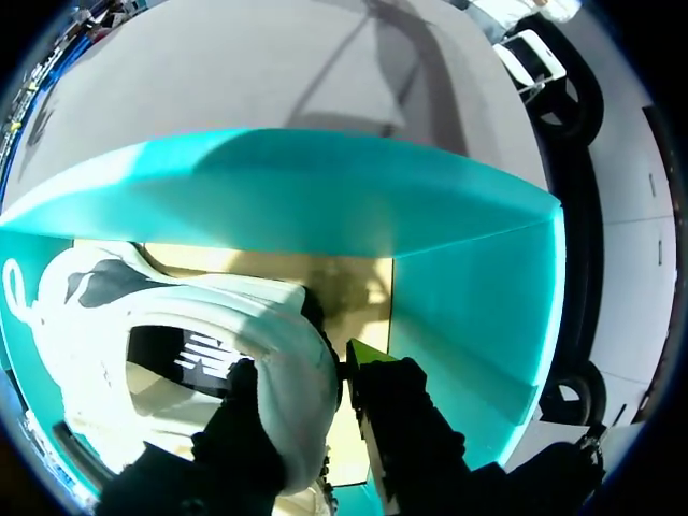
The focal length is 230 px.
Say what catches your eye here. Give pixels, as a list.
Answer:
- pale shoe (162, 312)

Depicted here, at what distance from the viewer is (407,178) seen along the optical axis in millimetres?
38

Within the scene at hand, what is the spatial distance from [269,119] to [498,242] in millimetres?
196

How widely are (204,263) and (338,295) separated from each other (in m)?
0.106

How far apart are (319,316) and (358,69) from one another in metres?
0.251

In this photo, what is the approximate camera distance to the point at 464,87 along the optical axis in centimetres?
20.4

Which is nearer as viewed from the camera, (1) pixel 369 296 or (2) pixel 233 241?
(2) pixel 233 241

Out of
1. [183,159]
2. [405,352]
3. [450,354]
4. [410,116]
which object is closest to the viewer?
[183,159]

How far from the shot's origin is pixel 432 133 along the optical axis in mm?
192

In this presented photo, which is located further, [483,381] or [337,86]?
[337,86]

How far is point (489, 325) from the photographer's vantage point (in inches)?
2.76

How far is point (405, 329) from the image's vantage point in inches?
5.78

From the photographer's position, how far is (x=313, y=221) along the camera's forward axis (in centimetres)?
7.2

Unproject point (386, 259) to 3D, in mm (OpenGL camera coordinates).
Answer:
(39, -2, -173)

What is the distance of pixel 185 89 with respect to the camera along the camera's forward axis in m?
0.157

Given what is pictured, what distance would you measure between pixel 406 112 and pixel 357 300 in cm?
18.9

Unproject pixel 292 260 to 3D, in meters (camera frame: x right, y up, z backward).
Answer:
(-0.032, -0.003, -0.165)

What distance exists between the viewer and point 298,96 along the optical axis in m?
0.174
